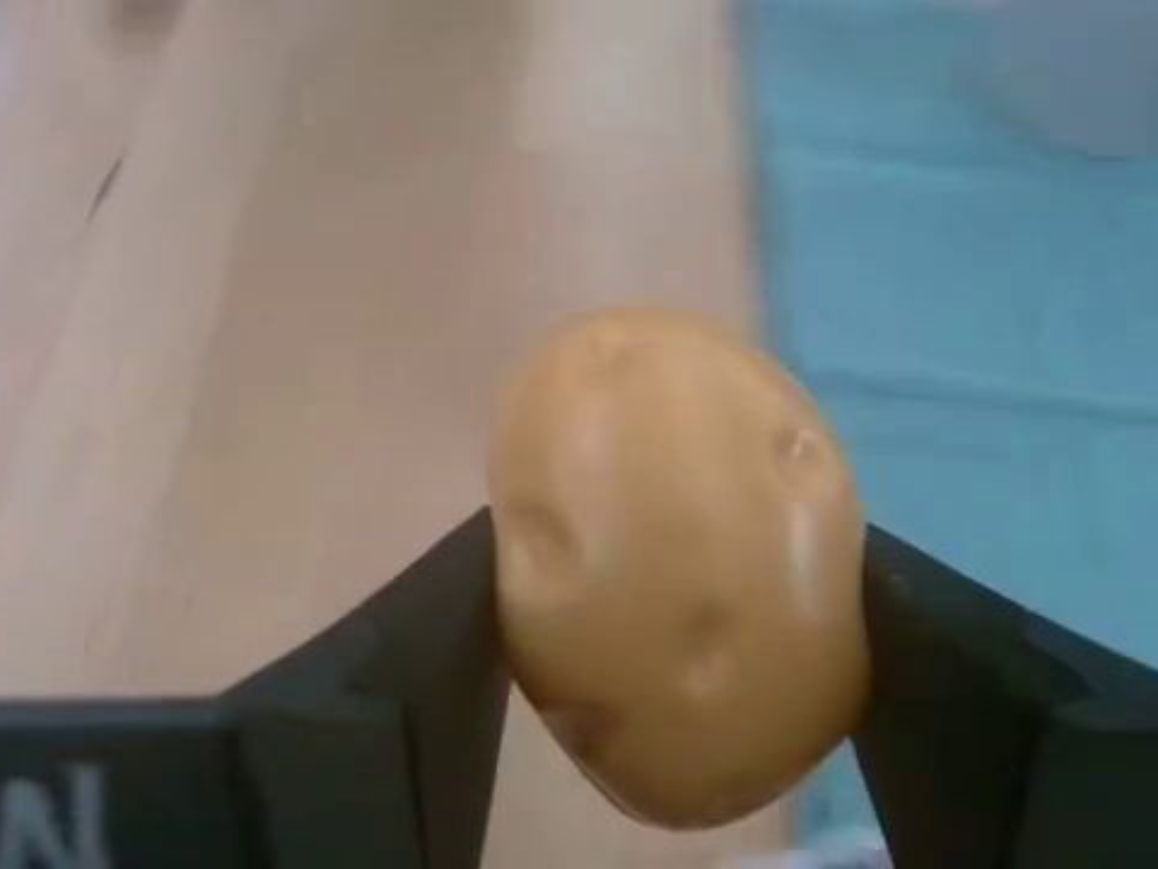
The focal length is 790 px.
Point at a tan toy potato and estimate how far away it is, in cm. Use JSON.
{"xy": [679, 561], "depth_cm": 7.9}
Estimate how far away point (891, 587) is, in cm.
8.0
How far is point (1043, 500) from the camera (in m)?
0.281
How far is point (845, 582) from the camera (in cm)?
8.5
